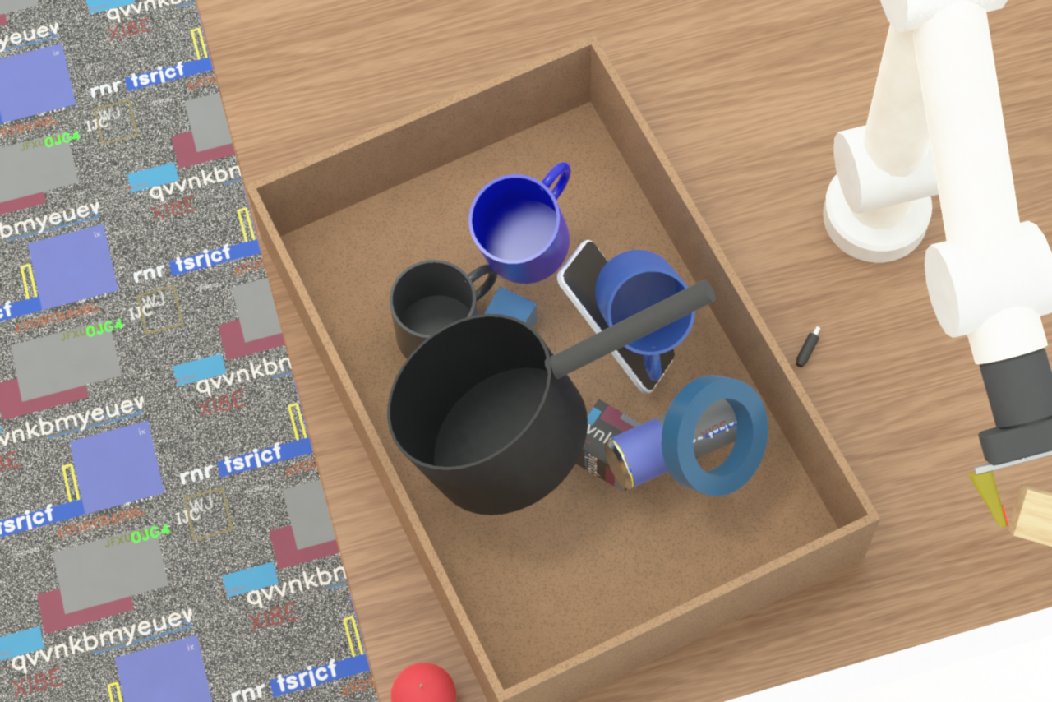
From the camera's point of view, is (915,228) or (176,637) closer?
(915,228)

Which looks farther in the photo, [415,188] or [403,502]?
[415,188]

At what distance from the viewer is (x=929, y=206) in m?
2.198

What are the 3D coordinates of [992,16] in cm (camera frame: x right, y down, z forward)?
(52.2, -37.5, 233.2)

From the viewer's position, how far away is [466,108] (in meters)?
2.184

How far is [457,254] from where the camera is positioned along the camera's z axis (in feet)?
7.290

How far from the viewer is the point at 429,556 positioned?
1.963 metres

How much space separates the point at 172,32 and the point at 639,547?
163.7 centimetres

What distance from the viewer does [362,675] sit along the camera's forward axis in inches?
116.05

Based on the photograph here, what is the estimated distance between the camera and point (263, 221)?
2111 mm

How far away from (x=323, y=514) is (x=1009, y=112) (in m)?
1.232

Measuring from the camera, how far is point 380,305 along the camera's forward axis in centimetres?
220.0

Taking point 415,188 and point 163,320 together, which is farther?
point 163,320

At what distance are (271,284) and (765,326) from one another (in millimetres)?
534

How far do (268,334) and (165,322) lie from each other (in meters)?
0.160

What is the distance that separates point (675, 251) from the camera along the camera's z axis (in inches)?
87.32

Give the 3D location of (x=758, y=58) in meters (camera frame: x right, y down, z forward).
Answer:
(0.258, -0.325, 2.316)
